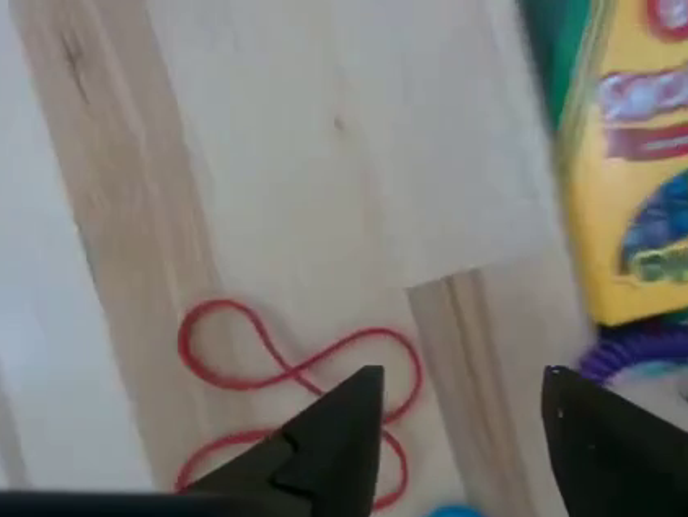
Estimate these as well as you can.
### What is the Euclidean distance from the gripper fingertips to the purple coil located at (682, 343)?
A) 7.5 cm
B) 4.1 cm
A

